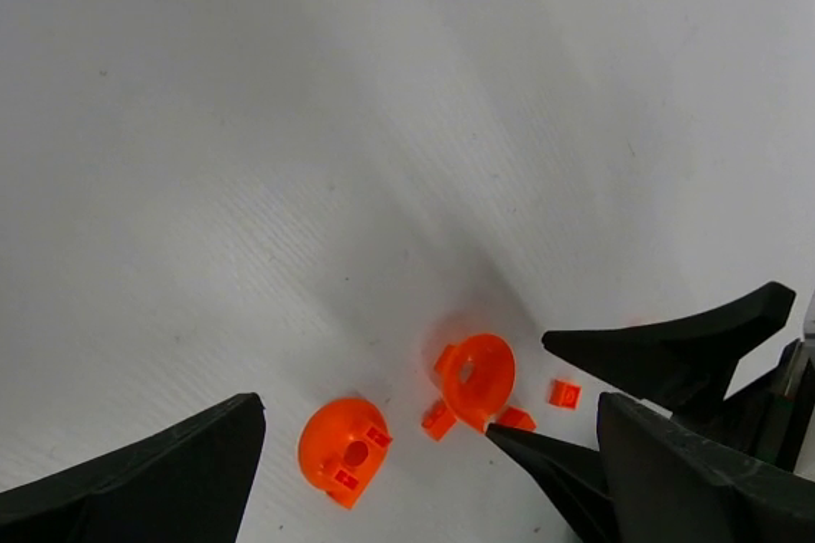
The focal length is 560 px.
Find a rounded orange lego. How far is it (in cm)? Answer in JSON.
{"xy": [344, 444], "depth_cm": 26.2}
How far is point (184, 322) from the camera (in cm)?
22.3
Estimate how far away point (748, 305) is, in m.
0.226
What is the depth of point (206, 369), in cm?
23.1
